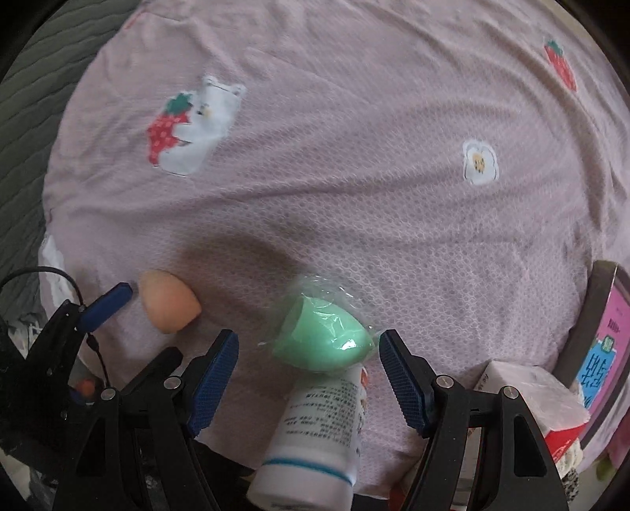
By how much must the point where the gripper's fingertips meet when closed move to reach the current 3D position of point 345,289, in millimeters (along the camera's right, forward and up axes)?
(19, 13, 24)

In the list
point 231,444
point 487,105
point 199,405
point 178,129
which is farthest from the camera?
point 231,444

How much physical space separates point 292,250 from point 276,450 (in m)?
0.11

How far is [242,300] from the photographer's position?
0.499 feet

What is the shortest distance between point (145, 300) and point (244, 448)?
160 millimetres

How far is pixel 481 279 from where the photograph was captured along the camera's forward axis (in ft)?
0.42

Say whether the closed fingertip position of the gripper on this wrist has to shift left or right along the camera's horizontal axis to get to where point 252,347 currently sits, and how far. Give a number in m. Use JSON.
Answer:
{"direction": "left", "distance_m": 0.041}

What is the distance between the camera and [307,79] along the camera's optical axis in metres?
0.13

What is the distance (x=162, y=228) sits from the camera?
0.15 m

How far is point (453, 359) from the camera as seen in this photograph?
13.7cm

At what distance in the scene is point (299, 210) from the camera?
0.446ft

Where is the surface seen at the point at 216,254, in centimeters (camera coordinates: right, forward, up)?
(-6.1, 14.9, 0.9)

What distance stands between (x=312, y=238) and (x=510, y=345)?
0.16 m

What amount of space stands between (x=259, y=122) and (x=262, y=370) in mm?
171

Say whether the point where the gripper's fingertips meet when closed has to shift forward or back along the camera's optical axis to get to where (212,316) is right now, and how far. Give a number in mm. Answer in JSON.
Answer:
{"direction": "forward", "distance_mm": 30}

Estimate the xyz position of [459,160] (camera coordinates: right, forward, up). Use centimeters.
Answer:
(9.2, 11.9, 6.7)

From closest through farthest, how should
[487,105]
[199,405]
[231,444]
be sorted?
[199,405] → [487,105] → [231,444]

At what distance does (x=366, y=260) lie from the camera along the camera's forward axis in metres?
0.14

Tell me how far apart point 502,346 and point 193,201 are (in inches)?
9.34

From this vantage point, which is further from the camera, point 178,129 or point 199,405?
point 178,129

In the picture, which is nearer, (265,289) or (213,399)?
(213,399)

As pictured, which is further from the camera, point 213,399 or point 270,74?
point 270,74

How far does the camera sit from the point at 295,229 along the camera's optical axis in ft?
0.46

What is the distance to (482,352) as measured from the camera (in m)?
0.13

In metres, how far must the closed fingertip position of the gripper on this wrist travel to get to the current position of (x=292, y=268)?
0.04

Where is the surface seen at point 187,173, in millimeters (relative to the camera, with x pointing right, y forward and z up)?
(-86, 144, 67)

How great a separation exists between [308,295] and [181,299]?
0.09 m
